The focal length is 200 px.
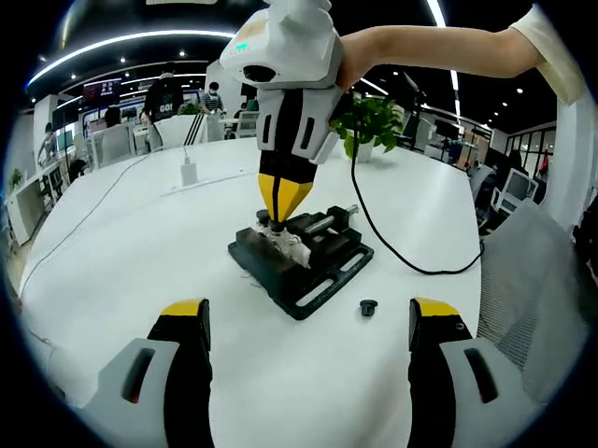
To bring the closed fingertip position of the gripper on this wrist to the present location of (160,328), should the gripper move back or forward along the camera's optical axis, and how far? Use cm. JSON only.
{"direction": "back", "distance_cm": 5.5}

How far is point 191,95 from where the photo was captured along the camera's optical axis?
397.2cm

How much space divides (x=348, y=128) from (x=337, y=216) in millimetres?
561

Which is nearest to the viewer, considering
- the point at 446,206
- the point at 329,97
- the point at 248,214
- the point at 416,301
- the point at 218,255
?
the point at 416,301

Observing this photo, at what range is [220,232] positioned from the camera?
27.8 centimetres

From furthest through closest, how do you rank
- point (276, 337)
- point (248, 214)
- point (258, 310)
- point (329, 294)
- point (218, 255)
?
point (248, 214)
point (218, 255)
point (329, 294)
point (258, 310)
point (276, 337)

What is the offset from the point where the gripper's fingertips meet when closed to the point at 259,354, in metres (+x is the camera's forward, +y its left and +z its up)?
(0.019, 0.043, -0.057)

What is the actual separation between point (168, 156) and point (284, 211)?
0.82 meters

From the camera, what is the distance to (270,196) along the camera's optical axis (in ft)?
0.61

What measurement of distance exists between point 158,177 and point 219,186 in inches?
9.31

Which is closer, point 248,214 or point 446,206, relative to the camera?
point 248,214

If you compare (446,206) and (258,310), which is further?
(446,206)

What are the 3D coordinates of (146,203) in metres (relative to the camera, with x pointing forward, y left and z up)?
(0.327, 0.348, 0.031)

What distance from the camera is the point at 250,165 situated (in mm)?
588

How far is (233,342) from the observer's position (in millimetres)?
140

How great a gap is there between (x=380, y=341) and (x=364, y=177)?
0.53 metres

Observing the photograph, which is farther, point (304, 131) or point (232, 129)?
point (232, 129)

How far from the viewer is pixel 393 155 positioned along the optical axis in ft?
3.79

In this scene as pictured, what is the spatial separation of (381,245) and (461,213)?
0.39 m

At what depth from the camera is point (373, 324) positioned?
0.557ft

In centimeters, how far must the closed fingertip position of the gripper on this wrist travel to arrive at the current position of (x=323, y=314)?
7.6

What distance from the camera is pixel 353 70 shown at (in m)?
0.12

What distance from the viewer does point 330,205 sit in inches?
15.47

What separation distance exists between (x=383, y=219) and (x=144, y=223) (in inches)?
17.75

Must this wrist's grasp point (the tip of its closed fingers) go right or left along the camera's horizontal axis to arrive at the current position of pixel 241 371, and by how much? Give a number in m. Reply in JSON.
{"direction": "left", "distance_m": 0.055}

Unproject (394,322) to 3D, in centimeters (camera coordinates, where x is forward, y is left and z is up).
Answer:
(17.1, -9.3, -11.1)

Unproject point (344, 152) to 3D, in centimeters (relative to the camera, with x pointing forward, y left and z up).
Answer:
(90.3, -18.6, 31.1)
